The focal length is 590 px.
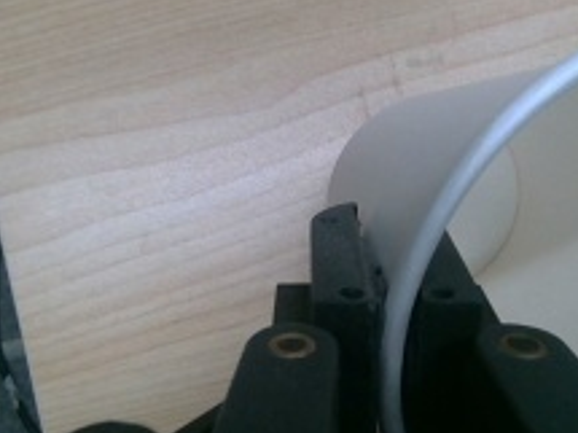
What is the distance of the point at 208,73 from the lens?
201 millimetres

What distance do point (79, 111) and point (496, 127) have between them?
16.1cm

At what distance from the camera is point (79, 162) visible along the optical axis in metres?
0.199

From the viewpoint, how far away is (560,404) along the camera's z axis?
61 millimetres

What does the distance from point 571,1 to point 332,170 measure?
0.345ft

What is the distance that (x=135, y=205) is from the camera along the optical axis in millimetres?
196

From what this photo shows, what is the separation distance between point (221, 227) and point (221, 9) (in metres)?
0.076

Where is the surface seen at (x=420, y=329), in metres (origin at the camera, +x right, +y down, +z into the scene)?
(0.018, 0.015, 0.079)

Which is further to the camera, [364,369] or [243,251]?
[243,251]

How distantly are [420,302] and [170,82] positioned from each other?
0.482 feet

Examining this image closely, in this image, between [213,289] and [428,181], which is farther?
[213,289]

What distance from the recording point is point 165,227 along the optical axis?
0.196 metres

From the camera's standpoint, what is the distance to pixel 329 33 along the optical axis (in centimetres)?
20.2

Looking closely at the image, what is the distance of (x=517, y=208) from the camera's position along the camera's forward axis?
0.651ft

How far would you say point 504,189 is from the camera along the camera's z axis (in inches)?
7.83

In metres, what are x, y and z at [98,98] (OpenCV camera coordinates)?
(-0.065, -0.040, 0.201)

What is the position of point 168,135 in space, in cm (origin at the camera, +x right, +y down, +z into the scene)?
(-4.1, -2.7, 19.9)

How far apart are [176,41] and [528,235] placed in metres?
0.137

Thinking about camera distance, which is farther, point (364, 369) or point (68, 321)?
point (68, 321)

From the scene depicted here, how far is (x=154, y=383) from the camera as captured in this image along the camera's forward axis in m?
0.192

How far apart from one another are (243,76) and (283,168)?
3.5 centimetres
